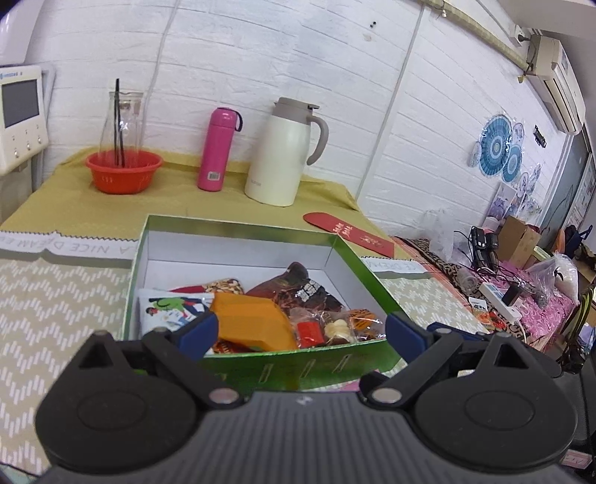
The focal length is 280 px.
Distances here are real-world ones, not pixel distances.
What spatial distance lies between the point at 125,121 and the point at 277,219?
1.294 ft

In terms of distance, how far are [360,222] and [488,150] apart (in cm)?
82.7

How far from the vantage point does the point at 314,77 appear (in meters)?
0.637

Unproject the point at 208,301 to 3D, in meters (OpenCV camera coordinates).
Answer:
(-0.097, 0.053, 0.259)

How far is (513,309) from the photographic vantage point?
71.5 cm

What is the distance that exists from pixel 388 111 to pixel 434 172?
0.332 m

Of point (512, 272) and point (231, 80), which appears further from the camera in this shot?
point (512, 272)

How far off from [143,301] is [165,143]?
0.516 meters

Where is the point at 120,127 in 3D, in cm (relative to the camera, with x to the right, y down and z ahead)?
(-37.2, -23.9, 42.3)

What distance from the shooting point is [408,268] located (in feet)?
1.874

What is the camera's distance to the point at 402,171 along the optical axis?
905 millimetres

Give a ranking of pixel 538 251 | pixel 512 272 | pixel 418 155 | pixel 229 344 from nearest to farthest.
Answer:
pixel 229 344
pixel 418 155
pixel 512 272
pixel 538 251

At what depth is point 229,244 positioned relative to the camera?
0.364m

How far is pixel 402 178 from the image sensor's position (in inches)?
36.16

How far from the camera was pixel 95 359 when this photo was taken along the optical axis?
6.8 centimetres

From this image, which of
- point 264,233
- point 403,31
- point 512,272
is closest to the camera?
point 264,233

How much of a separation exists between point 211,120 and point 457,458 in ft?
2.173

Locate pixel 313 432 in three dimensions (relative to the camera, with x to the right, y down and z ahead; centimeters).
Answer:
(0.1, 3.8, 4.8)

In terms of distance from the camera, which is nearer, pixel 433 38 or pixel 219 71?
pixel 219 71

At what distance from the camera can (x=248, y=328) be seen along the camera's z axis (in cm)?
23.9

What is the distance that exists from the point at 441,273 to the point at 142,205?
2.778ft

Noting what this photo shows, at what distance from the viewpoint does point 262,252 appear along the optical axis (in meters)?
0.389

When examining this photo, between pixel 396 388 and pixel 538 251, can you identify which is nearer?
pixel 396 388
